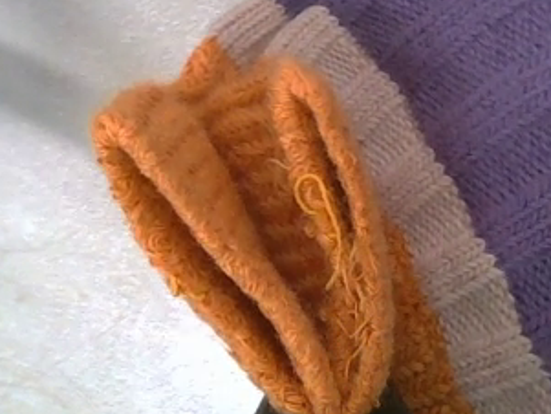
Input: the depth at the spot at pixel (4, 306)? Use inches. Round it.
Output: 6
Input: Taking 6.1 in as the threshold, is the spot at pixel (409, 85) beyond it from the camera?
Output: No.
Input: From the camera's point of view, is the spot at pixel (110, 57) or the spot at pixel (182, 147) farther away?
Output: spot at pixel (110, 57)
Input: What's the camera's distance to the spot at pixel (332, 339)? Use inches. Round it.
Output: 3
Input: Estimate how far from the lens the spot at pixel (390, 250) is. Use inches. Round it.
Output: 4
Input: Please tell me the depth of the spot at pixel (401, 240) as seen from the camera. Use inches. Round it.
Output: 4
